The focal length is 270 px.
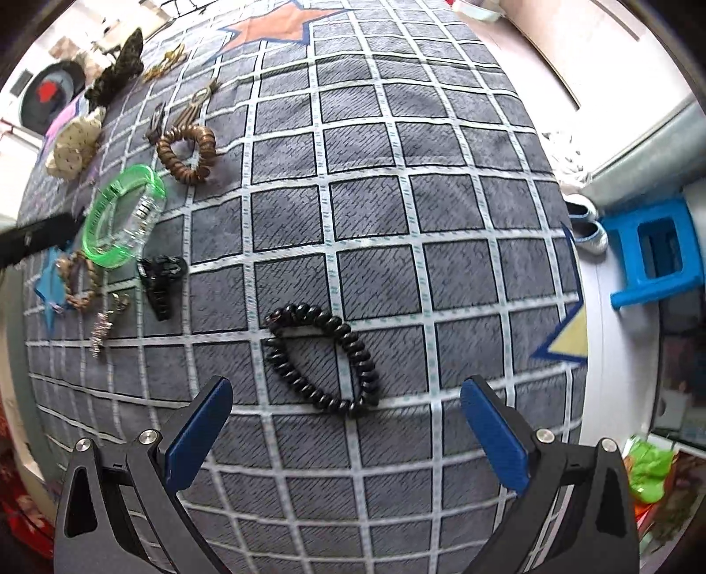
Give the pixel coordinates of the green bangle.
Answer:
[124,217]

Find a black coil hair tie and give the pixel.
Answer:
[324, 358]

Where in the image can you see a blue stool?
(658, 252)

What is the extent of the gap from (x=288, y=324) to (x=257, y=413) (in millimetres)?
51

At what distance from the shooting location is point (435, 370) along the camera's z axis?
0.410 feet

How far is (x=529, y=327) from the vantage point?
12.2cm

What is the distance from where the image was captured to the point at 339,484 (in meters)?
0.123

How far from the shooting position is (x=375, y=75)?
139 millimetres

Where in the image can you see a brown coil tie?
[188,152]

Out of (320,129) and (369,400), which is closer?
(369,400)

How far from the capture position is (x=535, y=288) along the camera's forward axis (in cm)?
12.4

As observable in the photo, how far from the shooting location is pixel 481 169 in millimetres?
131

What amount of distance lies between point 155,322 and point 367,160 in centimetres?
15.7

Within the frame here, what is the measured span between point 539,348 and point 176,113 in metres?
0.307

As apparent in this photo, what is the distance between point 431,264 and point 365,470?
11.2 cm

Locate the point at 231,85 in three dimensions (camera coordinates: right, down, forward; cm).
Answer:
(-8.9, -16.8, 14.8)

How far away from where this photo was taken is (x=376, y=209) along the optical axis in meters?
0.132

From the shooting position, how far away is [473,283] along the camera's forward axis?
0.417 ft

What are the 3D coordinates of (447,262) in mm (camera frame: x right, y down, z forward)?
(51, -20, 129)
